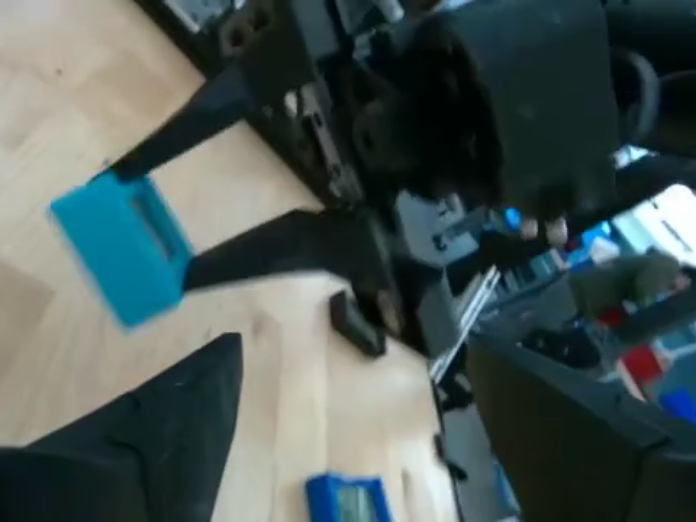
(1) Let me know the depth of the block at (x=121, y=248).
a) 12.9cm b) 7.3cm c) 4.1cm d) 2.3cm
Solution: a) 12.9cm
(2) is the spot at pixel (x=0, y=148) closer than 40cm to the camera
a) Yes b) No
Solution: a) Yes
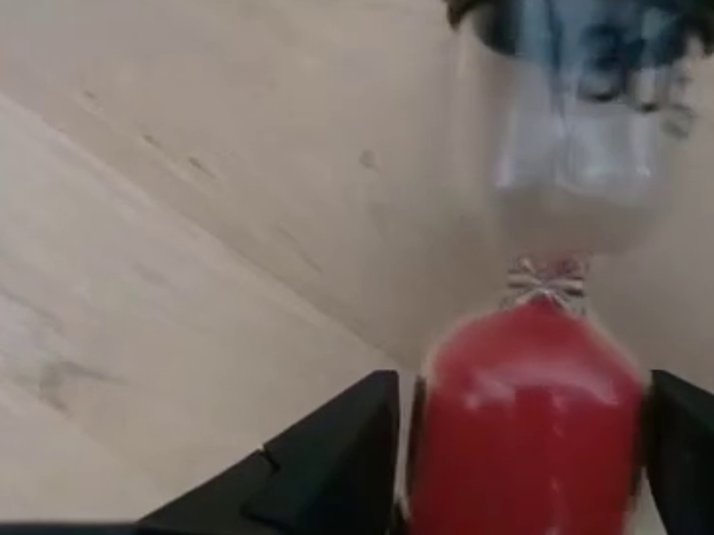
(3) Let me know the depth of the spot at pixel (x=648, y=103).
a) 4.2cm b) 8.7cm c) 2.0cm
Solution: b) 8.7cm
(4) is the small hourglass at (x=541, y=323) closer than 12cm to the camera
a) Yes b) No
Solution: a) Yes
